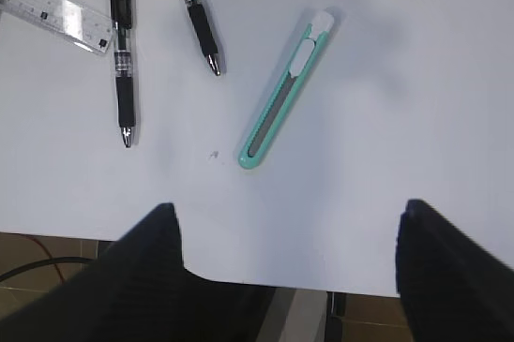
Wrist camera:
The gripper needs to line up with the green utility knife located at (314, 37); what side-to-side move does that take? 1.0 inches right
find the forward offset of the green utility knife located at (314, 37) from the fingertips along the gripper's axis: 8.7 inches
